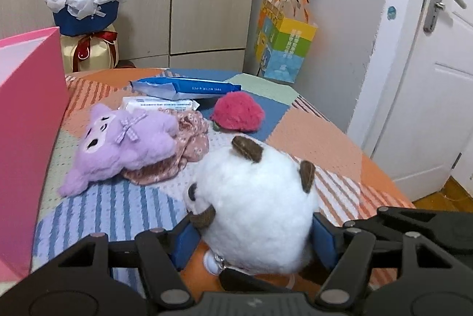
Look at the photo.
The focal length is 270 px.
the pink pompom physical width:
5.6 centimeters
estimated depth of the blue packet:
27.2 centimeters
